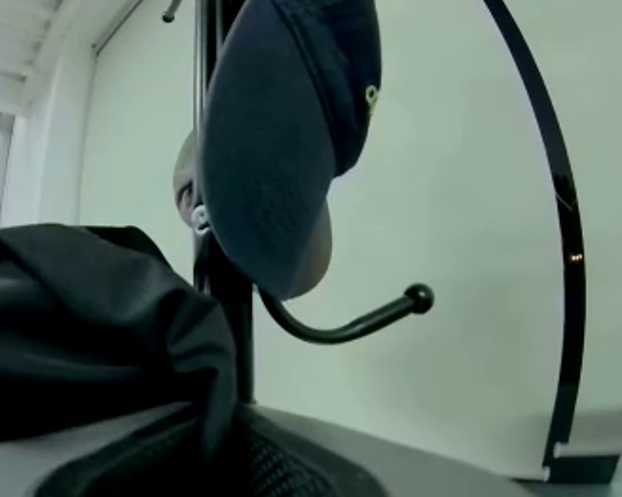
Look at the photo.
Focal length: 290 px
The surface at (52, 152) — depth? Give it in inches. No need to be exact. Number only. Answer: 42
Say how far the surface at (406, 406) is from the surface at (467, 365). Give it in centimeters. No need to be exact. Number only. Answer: 12
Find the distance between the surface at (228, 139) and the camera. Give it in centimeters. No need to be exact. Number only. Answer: 10
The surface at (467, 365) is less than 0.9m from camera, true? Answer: yes
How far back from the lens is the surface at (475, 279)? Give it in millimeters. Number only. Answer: 434
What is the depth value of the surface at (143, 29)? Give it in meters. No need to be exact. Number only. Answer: 1.01
